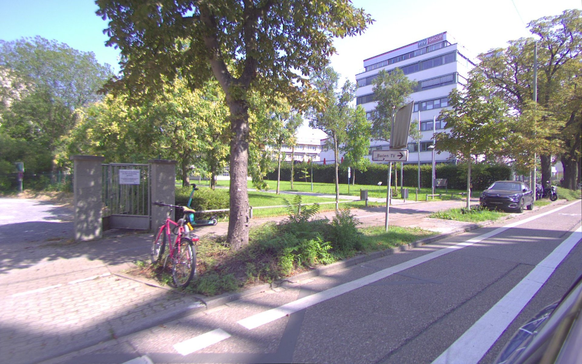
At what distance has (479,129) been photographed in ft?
40.4

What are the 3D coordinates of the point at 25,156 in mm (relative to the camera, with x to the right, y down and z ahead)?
(-29828, -2468, 34301)

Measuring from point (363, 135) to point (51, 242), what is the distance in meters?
36.4

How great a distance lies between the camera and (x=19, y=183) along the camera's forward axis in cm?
3262

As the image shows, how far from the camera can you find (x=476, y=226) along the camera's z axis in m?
9.84

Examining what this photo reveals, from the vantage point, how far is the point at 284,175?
62.1 m

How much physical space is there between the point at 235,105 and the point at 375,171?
43.6m

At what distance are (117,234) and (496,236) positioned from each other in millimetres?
9973

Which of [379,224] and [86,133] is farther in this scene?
[86,133]

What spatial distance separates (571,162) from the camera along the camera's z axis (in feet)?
103

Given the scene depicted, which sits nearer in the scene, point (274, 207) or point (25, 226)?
point (25, 226)

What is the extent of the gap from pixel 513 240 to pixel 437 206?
8.31 meters

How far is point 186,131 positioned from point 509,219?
12678 mm

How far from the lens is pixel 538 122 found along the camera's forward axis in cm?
1977

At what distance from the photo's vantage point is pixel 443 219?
435 inches

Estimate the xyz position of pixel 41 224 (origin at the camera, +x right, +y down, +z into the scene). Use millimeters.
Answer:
(-7646, 1388, 9356)

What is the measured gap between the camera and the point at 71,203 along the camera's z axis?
64.5 ft

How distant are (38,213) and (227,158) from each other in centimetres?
1087

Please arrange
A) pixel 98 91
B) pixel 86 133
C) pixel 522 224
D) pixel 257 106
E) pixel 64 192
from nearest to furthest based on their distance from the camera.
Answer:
pixel 257 106, pixel 98 91, pixel 522 224, pixel 86 133, pixel 64 192

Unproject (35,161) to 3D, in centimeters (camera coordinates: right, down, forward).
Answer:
(-2732, -181, 3273)

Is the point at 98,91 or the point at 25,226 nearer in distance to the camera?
the point at 98,91

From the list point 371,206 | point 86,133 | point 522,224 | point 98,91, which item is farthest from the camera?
point 371,206

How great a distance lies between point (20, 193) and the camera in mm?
29841
